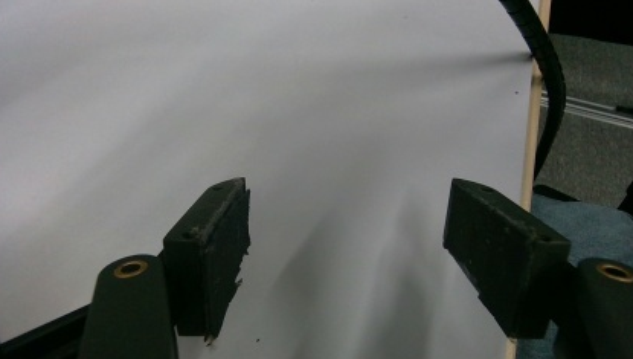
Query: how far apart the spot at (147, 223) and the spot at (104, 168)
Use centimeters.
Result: 4 cm
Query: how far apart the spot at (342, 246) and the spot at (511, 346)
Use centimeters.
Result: 7 cm
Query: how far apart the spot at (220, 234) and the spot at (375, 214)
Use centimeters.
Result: 8 cm
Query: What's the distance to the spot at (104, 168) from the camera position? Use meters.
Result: 0.16 m
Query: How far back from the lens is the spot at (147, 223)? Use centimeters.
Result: 14 cm
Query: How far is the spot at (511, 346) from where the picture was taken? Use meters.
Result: 0.11 m
